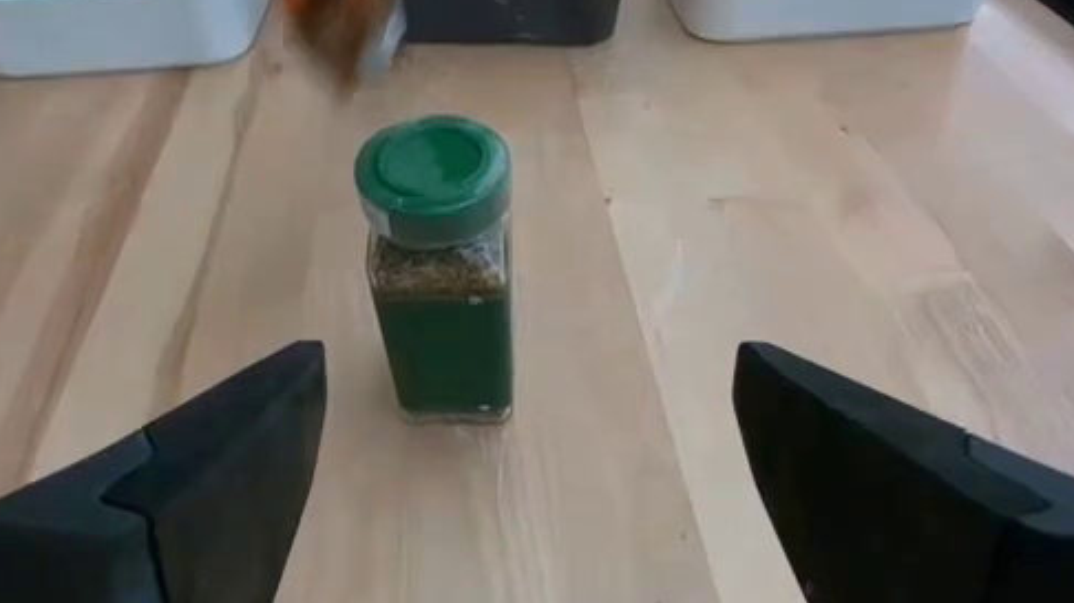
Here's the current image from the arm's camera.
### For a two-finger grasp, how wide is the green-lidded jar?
0.042m.

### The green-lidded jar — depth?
0.203m.

